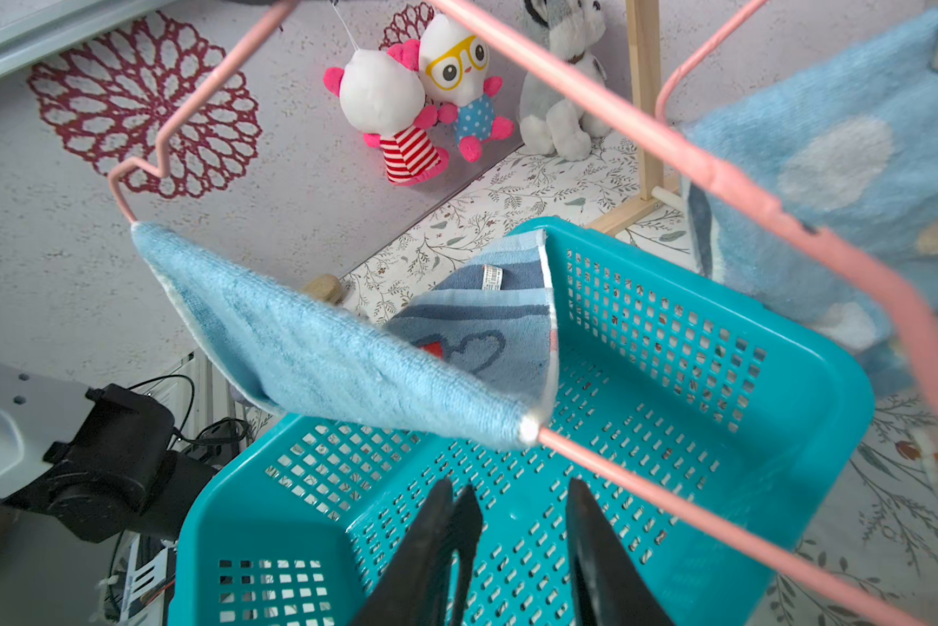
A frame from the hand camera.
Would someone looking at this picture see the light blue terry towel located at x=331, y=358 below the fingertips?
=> No.
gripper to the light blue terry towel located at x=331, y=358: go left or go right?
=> Going by the photo, left.
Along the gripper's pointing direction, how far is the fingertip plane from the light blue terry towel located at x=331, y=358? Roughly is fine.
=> 0.09 meters from the fingertips.
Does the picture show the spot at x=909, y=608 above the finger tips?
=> No.
